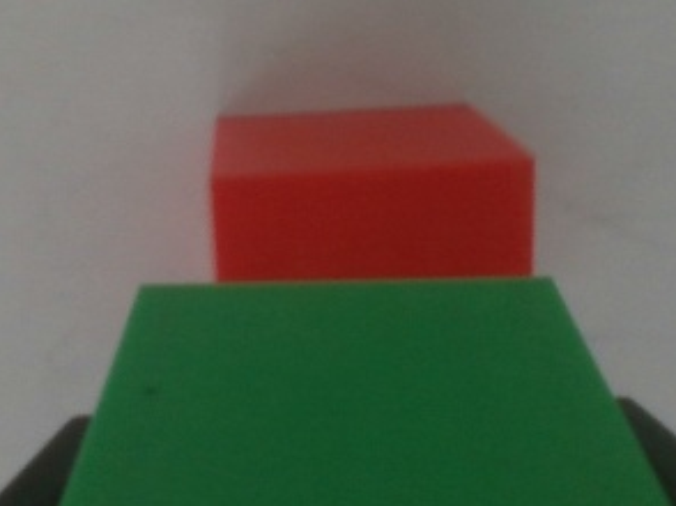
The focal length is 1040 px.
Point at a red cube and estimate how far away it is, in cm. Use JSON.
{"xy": [371, 192], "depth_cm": 16.3}
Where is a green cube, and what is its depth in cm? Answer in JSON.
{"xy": [364, 458], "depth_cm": 9.0}
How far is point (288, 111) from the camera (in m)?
0.20
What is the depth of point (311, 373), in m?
0.10
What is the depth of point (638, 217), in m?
0.21
